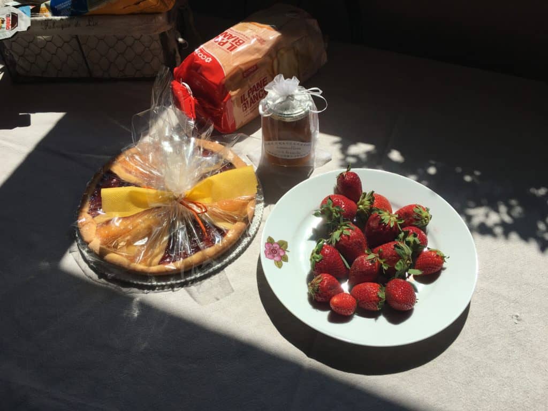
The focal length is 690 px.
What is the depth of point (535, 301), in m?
0.889
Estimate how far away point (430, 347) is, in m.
0.846
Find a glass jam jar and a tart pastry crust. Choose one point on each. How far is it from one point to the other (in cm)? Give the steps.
Glass jam jar: pixel (289, 132), depth ≈ 97.9 cm
Tart pastry crust: pixel (158, 222), depth ≈ 92.3 cm
Offset across the image ≈ 21.5 cm
Depth offset = 97.9 − 92.3 = 5.6 cm
Straight-line distance = √(offset across the image² + depth offset²) = √(21.5² + 5.6²) = 22.2 cm
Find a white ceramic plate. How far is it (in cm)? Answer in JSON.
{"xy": [389, 323], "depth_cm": 82.7}
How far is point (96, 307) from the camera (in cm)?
89.0
